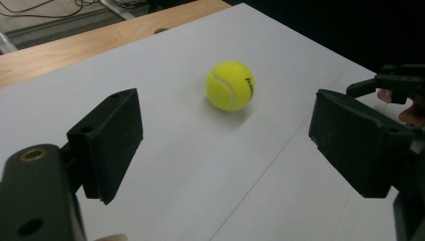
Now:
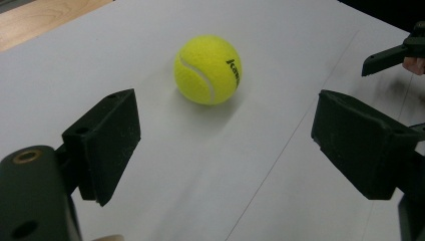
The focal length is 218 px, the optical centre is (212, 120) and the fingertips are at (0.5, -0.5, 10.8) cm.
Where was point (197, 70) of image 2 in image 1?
[225, 83]
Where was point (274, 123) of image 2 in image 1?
[277, 129]
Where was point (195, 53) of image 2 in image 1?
[224, 71]
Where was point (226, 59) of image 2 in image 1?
[245, 77]
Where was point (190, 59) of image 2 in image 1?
[220, 75]
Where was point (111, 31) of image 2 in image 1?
[155, 55]
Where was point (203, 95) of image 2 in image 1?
[227, 102]
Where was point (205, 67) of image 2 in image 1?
[230, 81]
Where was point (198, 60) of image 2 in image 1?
[226, 76]
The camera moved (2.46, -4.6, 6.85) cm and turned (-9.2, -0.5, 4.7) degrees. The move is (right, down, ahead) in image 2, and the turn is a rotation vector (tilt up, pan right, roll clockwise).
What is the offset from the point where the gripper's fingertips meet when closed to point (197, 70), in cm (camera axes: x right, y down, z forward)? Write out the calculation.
Same point in image 1: (225, 83)
Lens distortion: small
Corrected for the turn = (225, 83) rotated by (9.2, 0.5, -4.7) degrees = (223, 45)
Disparity in x = 223 - 197 = 26 px
Pixels from centre = 223 - 212 = 11 px
Depth = (focal length × move right - pixels from centre × move ahead) / disparity = (218 × 2.46 - 11 × 6.85) / 26 = (536.28 - 75.35) / 26 = 460.93 / 26 = 17.7 cm
Right of the camera = (x - centre x) × depth / focal length = (197 - 212) × 17.7 / 218 = -1.2 cm
Down from the camera = (y - centre y) × depth / focal length = (70 - 120) × 17.7 / 218 = -4.1 cm
Offset = (right, down, depth) - fingertips = (-1.2, -4.1, 17.7) - (0.5, -0.5, 10.8) = (-1.7, -3.6, 6.9) cm
Between the fingers? no
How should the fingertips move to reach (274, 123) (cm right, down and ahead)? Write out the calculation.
Same point in image 1: (277, 129)
Lens distortion: small
Corrected for the turn = (277, 129) rotated by (9.2, 0.5, -4.7) degrees = (279, 88)
Disparity in y = 88 - 123 = -35 px
Pixels from centre = 88 - 120 = -32 px
Depth = (focal length × move down - pixels from centre × move ahead) / disparity = (218 × (-4.6) - (-32) × 6.85) / (-35) = (-1002.8 - (-219.2)) / (-35) = -783.6 / (-35) = 22.4 cm
Right of the camera = (x - centre x) × depth / focal length = (274 - 212) × 22.4 / 218 = 6.4 cm
Down from the camera = (y - centre y) × depth / focal length = (123 - 120) × 22.4 / 218 = 0.3 cm
Offset = (right, down, depth) - fingertips = (6.4, 0.3, 22.4) - (0.5, -0.5, 10.8) = (5.9, 0.8, 11.6) cm
Between the fingers? no
